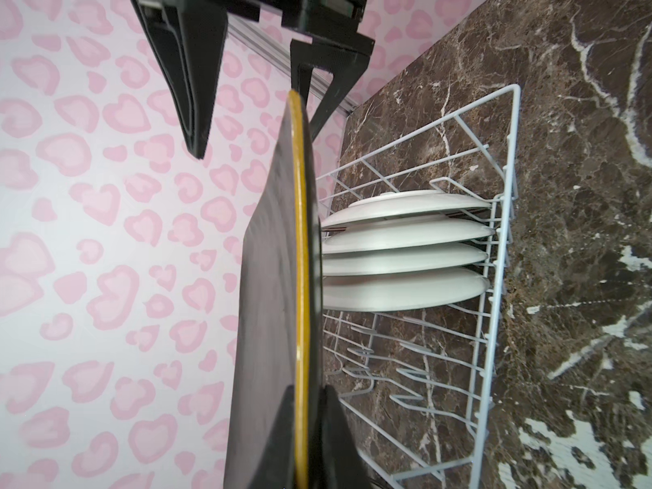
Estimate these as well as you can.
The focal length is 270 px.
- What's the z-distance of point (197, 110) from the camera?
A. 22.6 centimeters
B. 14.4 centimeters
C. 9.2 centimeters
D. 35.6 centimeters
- B.
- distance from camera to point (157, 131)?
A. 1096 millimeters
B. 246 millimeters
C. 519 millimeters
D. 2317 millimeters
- C.
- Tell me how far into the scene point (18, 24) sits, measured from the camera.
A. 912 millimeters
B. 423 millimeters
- B.
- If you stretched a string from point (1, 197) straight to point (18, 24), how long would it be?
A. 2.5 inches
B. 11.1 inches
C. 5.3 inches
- B.
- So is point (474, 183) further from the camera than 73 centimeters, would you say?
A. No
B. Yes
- A.
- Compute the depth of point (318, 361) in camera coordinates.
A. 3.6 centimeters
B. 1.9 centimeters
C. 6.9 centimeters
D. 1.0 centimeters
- C.
